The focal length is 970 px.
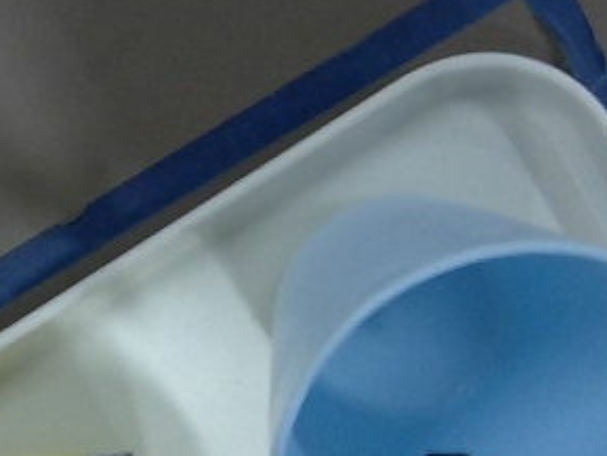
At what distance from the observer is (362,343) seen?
225 millimetres

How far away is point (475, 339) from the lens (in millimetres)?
226

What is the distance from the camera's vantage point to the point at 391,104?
0.21m

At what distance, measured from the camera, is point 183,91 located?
209 millimetres

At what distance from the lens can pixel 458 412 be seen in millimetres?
227

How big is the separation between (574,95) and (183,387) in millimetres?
107

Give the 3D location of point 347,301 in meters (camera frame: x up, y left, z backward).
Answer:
(-0.013, -0.008, -0.175)

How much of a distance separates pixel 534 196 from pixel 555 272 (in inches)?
0.98

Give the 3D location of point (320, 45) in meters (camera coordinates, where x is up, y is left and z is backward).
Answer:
(0.040, -0.004, -0.212)

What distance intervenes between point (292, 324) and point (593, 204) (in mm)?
78

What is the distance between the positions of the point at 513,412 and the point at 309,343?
2.66 inches

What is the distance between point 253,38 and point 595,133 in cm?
7.8

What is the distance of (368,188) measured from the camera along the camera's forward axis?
21.8 centimetres

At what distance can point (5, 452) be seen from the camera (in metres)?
0.22

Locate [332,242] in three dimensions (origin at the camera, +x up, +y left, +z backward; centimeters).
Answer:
(-0.3, -0.6, -21.5)

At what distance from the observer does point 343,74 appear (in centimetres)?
21.4

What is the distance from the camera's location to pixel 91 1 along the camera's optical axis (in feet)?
0.66
